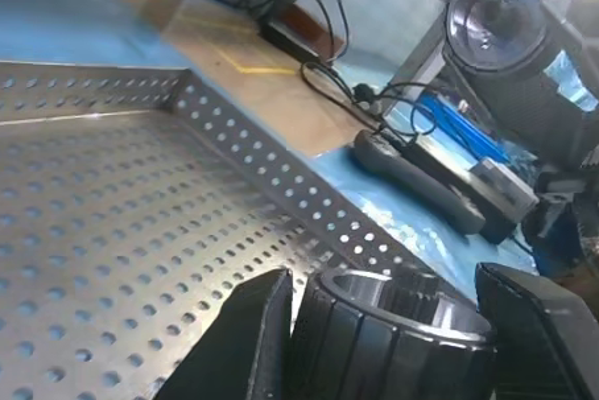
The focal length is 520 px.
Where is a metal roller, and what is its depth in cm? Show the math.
Position in the image: (393, 365)
Endpoints: (293, 334), (491, 391)
Span in the image = √((491 - 293)² + (391 - 334)²) = 206 px
Actual span ≈ 3.4 cm
Distance = focal length × actual span / span in the image = 520 × 3.4 / 206 = 8.6 cm
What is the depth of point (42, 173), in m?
0.26
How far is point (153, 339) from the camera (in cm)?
22.0
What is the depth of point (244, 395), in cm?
6.4
